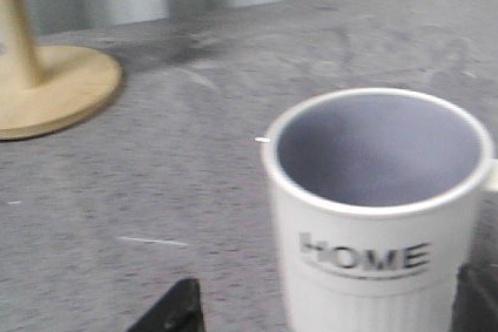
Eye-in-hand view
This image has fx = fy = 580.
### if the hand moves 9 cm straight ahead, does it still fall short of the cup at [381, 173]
yep

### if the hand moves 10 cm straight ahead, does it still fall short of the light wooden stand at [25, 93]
yep

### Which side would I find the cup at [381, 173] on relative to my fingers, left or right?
right

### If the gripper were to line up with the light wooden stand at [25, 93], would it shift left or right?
left

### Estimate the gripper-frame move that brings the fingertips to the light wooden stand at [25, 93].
22.1 cm to the left / 3.6 cm down / 31.9 cm forward

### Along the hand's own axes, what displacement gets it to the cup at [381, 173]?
2.5 cm to the right / 2.9 cm down / 14.8 cm forward

